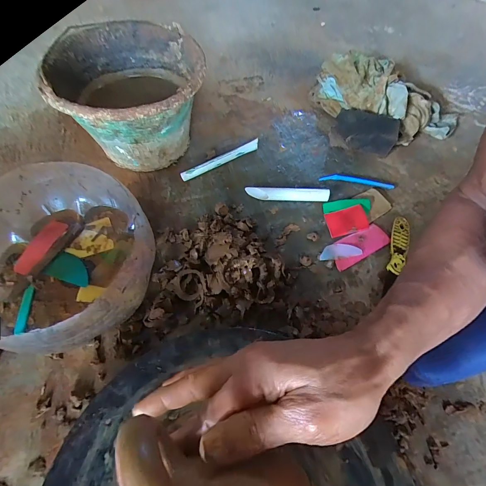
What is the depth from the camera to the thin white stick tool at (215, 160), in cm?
59.3
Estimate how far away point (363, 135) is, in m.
0.587
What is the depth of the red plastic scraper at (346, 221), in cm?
52.7
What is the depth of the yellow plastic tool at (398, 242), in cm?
50.0
